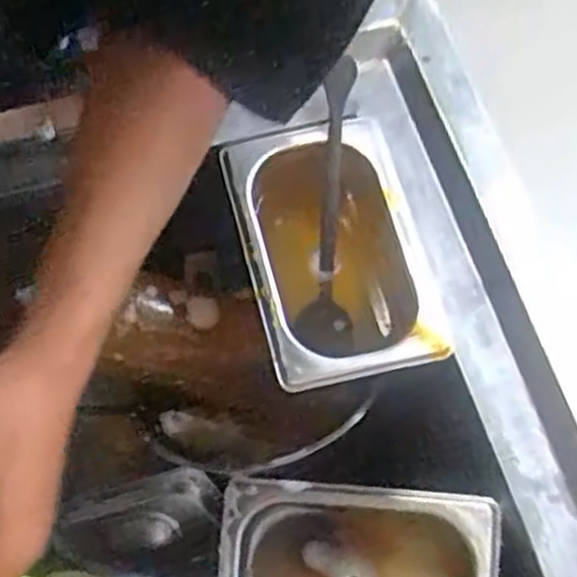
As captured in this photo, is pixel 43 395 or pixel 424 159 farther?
pixel 424 159

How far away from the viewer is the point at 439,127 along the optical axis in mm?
577

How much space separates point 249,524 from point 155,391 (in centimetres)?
12.9

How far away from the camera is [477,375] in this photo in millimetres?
507

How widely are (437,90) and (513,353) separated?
195mm

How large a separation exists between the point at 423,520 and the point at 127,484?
0.735 ft

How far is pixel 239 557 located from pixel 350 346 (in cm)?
16.8

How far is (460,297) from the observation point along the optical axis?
53.2 cm

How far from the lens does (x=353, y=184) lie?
0.56 m

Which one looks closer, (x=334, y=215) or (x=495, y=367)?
(x=495, y=367)

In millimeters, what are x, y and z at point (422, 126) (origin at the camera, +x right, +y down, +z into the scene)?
(90, -110, 578)

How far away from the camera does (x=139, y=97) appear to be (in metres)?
0.36

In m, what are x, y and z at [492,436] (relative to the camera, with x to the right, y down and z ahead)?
(0.125, 0.093, 0.492)

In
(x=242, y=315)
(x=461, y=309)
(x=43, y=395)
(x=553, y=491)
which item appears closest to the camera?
(x=43, y=395)

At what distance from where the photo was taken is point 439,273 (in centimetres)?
53.8

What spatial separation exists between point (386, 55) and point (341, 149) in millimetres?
85

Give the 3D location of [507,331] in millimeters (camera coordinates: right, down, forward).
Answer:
(138, 29, 520)

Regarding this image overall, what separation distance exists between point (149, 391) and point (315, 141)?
21.9cm

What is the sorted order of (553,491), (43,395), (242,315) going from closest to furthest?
(43,395) → (553,491) → (242,315)

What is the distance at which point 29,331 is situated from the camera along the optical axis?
1.037 feet

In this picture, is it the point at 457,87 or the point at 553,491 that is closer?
the point at 553,491

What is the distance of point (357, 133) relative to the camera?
56.6cm

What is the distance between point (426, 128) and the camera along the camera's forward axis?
22.72 inches
